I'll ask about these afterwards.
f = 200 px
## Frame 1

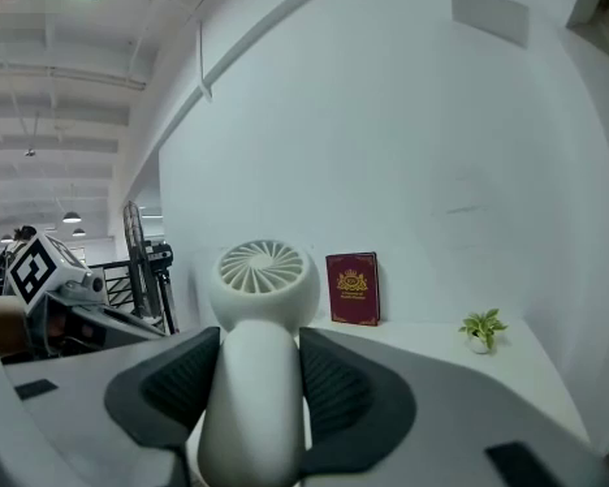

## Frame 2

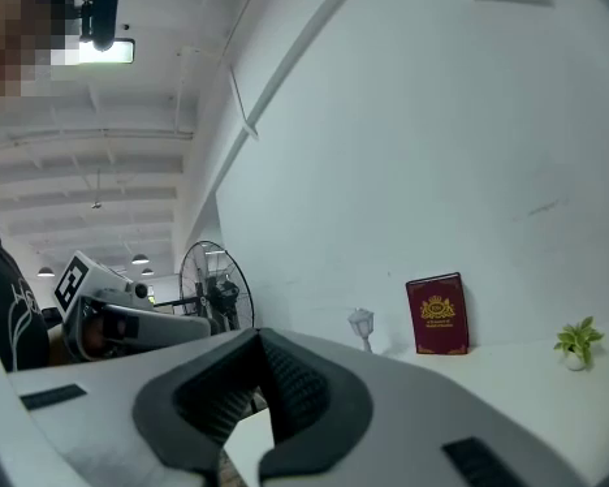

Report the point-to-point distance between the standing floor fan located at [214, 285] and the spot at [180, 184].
3407 mm

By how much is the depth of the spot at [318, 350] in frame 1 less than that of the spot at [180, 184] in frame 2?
3389 mm

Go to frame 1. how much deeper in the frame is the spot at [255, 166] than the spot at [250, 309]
719 mm

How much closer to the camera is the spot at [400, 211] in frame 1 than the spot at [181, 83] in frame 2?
878 mm

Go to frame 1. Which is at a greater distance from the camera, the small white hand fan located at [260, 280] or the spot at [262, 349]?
The small white hand fan located at [260, 280]

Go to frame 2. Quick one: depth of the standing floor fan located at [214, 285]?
1197 mm

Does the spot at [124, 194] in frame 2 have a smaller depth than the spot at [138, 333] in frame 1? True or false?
False

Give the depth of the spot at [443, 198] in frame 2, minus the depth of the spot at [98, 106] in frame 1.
-1115 mm

